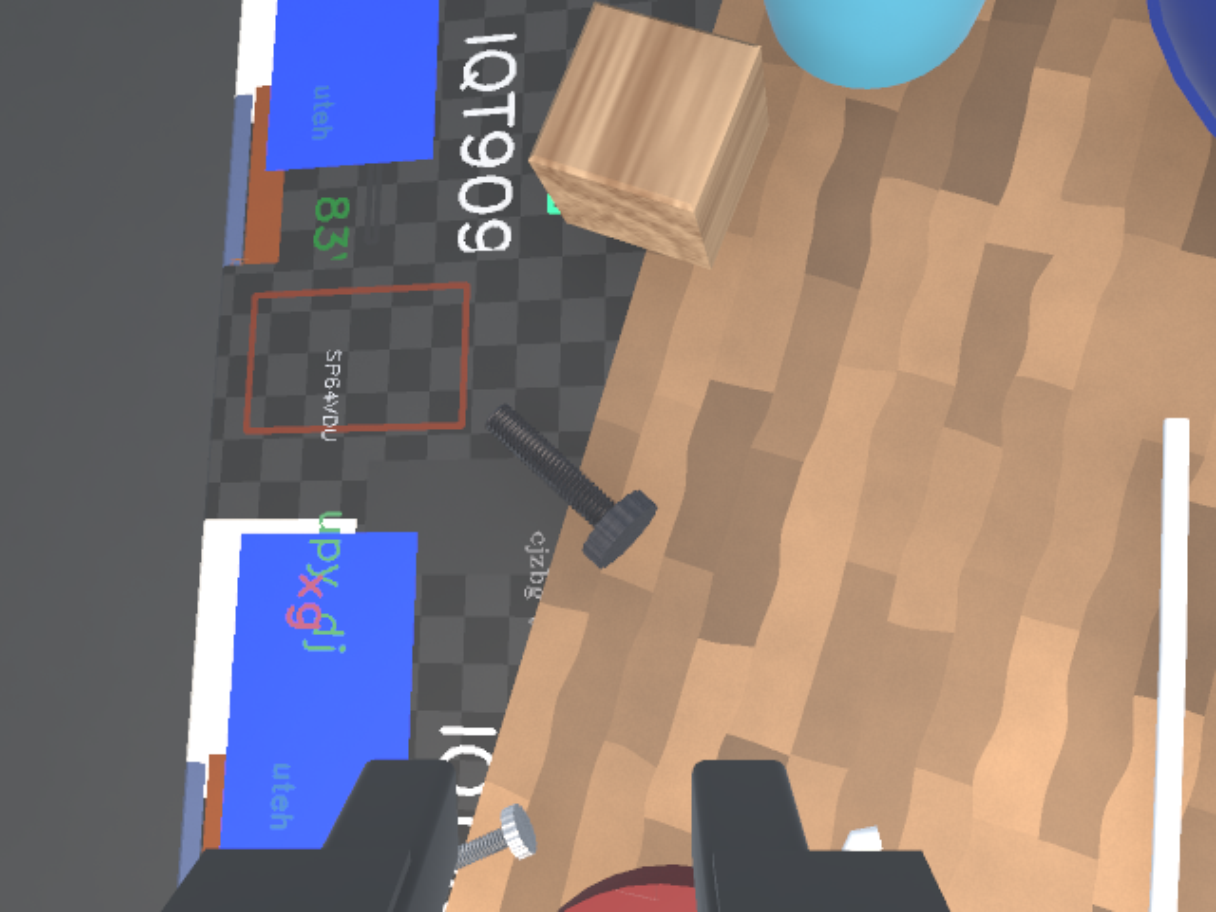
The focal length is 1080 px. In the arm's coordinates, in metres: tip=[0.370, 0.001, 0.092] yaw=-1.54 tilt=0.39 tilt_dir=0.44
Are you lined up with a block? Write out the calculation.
Block: at (654, 133)
Going straight down, the gripper lands at: (707, 714)
Gap right in the image ≈ -0.005 m
Gap up in the image ≈ 0.151 m
Image right, in the arm's axes = (cos(yaw), sin(yaw)) = (cos(-1.54), sin(-1.54)) = (0.031, -1.000)
Image up, in the arm's axes = (-sin(yaw), cos(yaw)) = (1.000, 0.031)
Move = gap right × image right + gap up × image up = -0.005 × (0.031, -1.000) + 0.151 × (1.000, 0.031) = (0.151, 0.010) m
New position = tip + move = (0.370, 0.001) + (0.151, 0.010) = (0.521, 0.011) m
Distance to move = √(0.151² + 0.010²) = 0.151 m
Lined up (within 0.02 m)? 0.151 ≥ 0.02, so no
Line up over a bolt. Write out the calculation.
Bolt: at (502, 838)
Going straight down, the gripper lands at: (707, 714)
Gap right in the image ≈ -0.056 m
Gap up in the image ≈ -0.033 m
Image right, in the arm's axes = (cos(yaw), sin(yaw)) = (cos(-1.54), sin(-1.54)) = (0.031, -1.000)
Image up, in the arm's axes = (-sin(yaw), cos(yaw)) = (1.000, 0.031)
Move = gap right × image right + gap up × image up = -0.056 × (0.031, -1.000) + (-0.033) × (1.000, 0.031) = (-0.035, 0.055) m
New position = tip + move = (0.370, 0.001) + (-0.035, 0.055) = (0.335, 0.056) m
Distance to move = √((-0.035)² + 0.055²) = 0.065 m
Lined up already (within 0.02 m)? 0.065 ≥ 0.02, so no
